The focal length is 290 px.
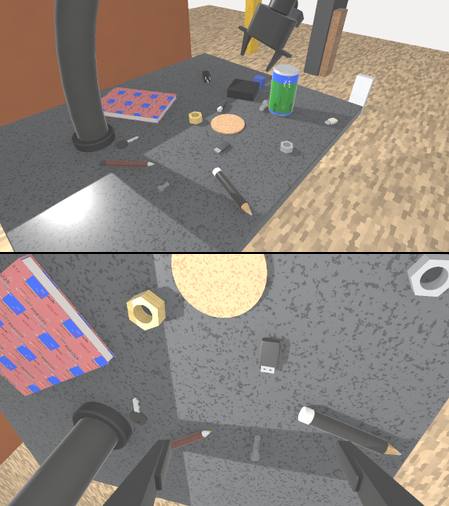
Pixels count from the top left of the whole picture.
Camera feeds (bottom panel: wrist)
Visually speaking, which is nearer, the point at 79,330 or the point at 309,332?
the point at 309,332

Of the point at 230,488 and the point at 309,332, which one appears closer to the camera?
the point at 309,332

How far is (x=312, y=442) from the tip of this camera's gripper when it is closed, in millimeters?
279

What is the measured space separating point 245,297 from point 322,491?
31.2 centimetres

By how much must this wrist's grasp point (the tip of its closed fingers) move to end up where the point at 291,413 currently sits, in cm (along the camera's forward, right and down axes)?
(23.4, 6.8, 1.5)

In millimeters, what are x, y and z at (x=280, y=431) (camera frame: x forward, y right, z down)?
(367, 70, 65)

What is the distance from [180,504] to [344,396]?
2.674 meters

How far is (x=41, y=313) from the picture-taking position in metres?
0.324

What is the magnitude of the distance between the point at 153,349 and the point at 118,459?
283 mm

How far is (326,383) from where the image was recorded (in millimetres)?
303

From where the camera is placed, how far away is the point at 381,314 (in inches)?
9.60

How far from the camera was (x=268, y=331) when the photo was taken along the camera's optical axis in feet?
0.926

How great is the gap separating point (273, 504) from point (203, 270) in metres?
0.391

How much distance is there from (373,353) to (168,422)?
0.275 m

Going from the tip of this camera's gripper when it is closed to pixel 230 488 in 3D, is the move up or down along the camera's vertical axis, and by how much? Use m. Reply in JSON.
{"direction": "down", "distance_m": 0.157}

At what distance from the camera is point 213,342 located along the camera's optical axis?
0.307 metres

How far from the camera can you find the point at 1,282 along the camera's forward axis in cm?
31.2

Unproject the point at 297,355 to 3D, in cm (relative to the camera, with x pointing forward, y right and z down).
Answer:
(29.1, 7.3, -2.4)

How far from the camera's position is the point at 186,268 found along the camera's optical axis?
0.849 feet

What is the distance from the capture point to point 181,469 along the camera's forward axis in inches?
19.30

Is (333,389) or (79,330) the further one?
(79,330)

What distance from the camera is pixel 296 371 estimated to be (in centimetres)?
30.3

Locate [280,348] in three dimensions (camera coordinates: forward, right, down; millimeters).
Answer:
(283, 54, -30)

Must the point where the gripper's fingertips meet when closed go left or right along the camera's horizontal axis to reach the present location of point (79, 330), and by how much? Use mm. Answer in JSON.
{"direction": "left", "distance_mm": 172}

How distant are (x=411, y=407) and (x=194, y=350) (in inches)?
9.12

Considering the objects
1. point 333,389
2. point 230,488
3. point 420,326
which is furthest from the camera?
point 230,488

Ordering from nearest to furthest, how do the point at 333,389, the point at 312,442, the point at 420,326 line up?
the point at 420,326
the point at 333,389
the point at 312,442
